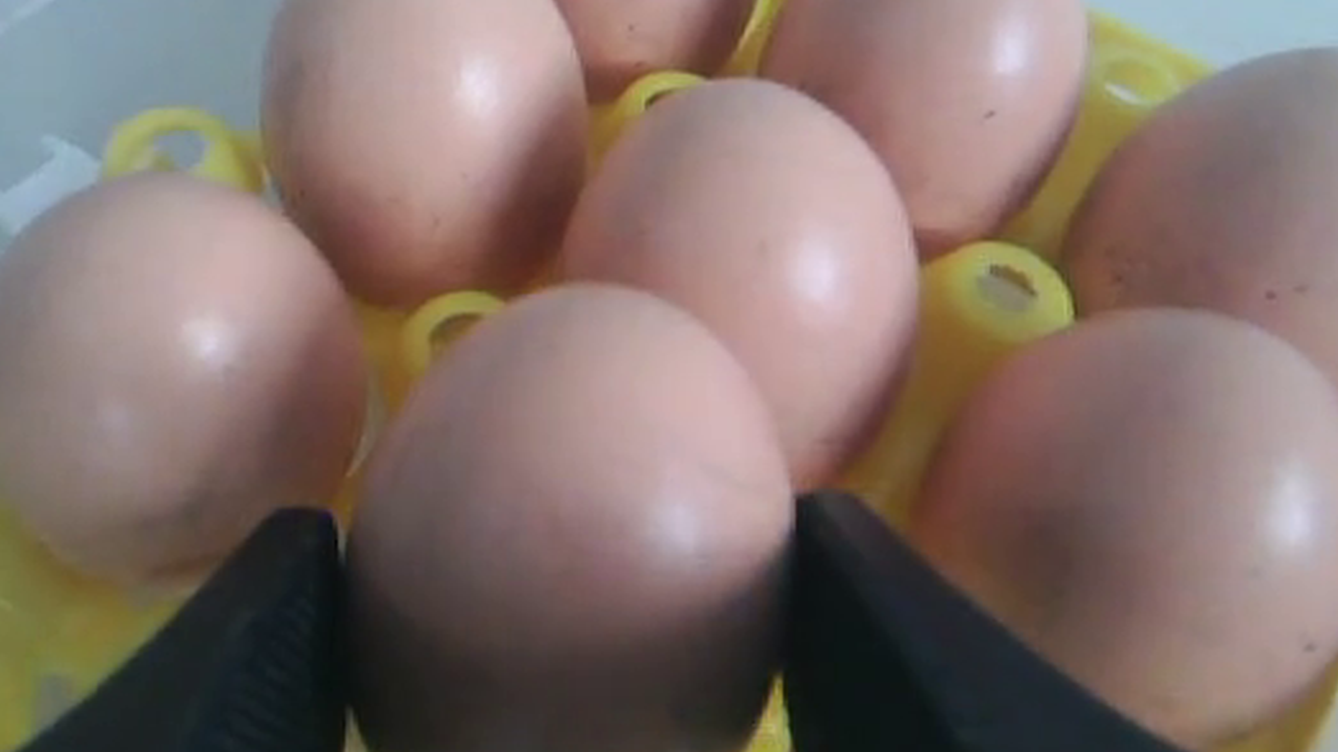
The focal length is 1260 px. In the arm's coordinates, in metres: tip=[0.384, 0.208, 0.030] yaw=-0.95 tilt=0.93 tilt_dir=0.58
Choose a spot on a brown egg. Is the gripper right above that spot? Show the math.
Brown egg: pixel (569, 489)
Going straight down, the gripper lands at: (559, 598)
Gap right in the image ~ -0.003 m
Gap up in the image ~ -0.002 m
Image right, in the arm's axes = (cos(yaw), sin(yaw)) = (cos(-0.95), sin(-0.95)) = (0.582, -0.813)
Image up, in the arm's axes = (-sin(yaw), cos(yaw)) = (0.813, 0.582)
Move = gap right * image right + gap up * image up = -0.003 * (0.582, -0.813) + (-0.002) * (0.813, 0.582) = (-0.003, 0.001) m
Target = tip + move = (0.384, 0.208) + (-0.003, 0.001) = (0.381, 0.209) m
Length of the move = sqrt((-0.003)**2 + 0.001**2) = 0.003 m
Lined up (within 0.02 m)? 0.003 < 0.02, so yes
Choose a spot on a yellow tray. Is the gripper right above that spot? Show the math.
Yellow tray: pixel (952, 359)
Going straight down, the gripper lands at: (559, 598)
Gap right in the image ~ 0.046 m
Gap up in the image ~ 0.032 m
Image right, in the arm's axes = (cos(yaw), sin(yaw)) = (cos(-0.95), sin(-0.95)) = (0.582, -0.813)
Image up, in the arm's axes = (-sin(yaw), cos(yaw)) = (0.813, 0.582)
Move = gap right * image right + gap up * image up = 0.046 * (0.582, -0.813) + 0.032 * (0.813, 0.582) = (0.053, -0.019) m
Target = tip + move = (0.384, 0.208) + (0.053, -0.019) = (0.437, 0.189) m
Length of the move = sqrt(0.053**2 + (-0.019)**2) = 0.056 m
Lined up (within 0.02 m)? 0.056 >= 0.02, so no
